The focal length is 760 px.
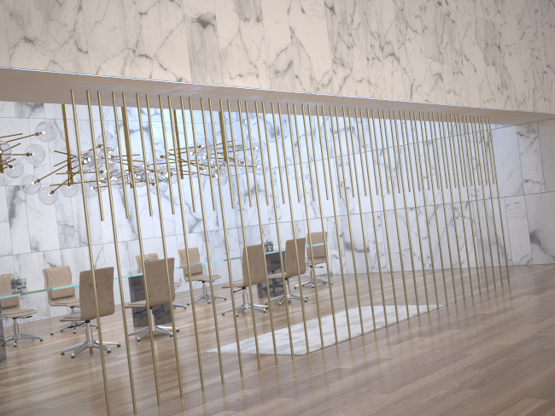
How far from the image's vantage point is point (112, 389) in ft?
21.8

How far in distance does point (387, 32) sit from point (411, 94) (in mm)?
780

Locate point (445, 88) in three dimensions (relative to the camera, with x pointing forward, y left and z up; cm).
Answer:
(949, -208, 148)

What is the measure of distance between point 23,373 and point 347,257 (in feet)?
30.1

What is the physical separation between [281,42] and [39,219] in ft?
27.7

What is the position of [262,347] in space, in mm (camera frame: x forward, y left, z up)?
(7927, 158, -1458)

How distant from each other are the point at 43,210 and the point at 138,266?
2858mm

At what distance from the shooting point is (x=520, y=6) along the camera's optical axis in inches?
460

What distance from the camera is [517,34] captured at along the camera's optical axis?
11.5 meters

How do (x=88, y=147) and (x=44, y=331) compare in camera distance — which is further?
(x=88, y=147)

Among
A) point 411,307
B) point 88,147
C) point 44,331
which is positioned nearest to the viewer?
point 411,307

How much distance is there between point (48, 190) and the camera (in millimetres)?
10718

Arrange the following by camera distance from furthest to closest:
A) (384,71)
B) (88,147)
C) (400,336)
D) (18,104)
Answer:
(88,147)
(18,104)
(384,71)
(400,336)

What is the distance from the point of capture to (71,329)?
11730 millimetres

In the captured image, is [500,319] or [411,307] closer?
[500,319]

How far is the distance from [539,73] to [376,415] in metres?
8.63

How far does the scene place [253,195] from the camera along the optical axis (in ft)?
58.1

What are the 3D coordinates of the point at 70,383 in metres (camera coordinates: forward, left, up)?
(7.19, 1.99, -1.68)

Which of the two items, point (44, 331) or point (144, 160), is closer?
point (144, 160)

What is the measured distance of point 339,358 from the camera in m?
6.94

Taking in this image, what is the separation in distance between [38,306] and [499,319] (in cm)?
883

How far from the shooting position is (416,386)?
18.2 feet

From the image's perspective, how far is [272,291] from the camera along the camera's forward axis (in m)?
13.2
